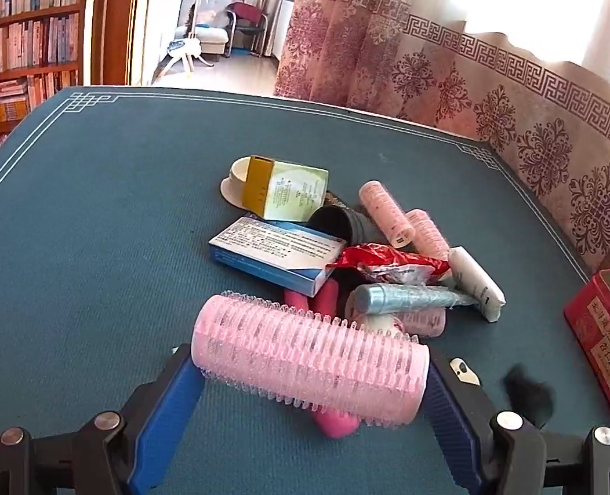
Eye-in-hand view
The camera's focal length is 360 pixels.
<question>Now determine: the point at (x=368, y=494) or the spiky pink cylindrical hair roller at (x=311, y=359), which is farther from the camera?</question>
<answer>the point at (x=368, y=494)</answer>
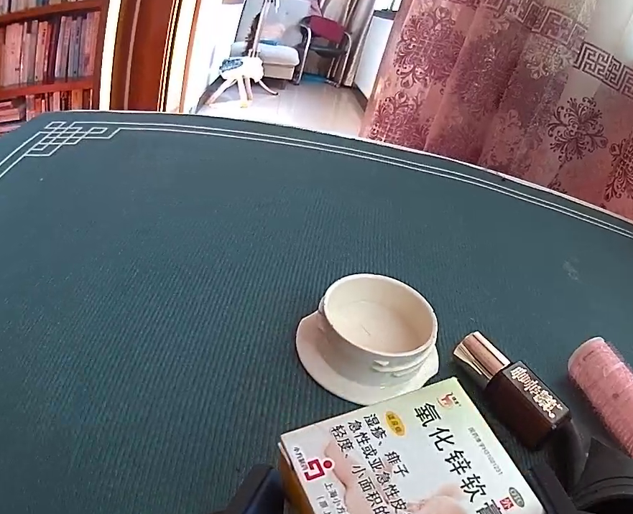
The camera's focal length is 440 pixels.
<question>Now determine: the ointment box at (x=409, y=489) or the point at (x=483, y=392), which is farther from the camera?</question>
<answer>the point at (x=483, y=392)</answer>
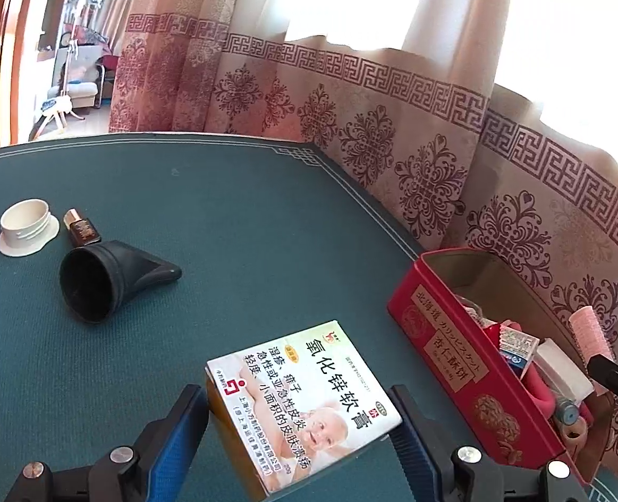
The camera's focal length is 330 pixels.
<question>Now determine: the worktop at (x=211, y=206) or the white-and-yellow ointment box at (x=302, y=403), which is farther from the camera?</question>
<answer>the worktop</answer>
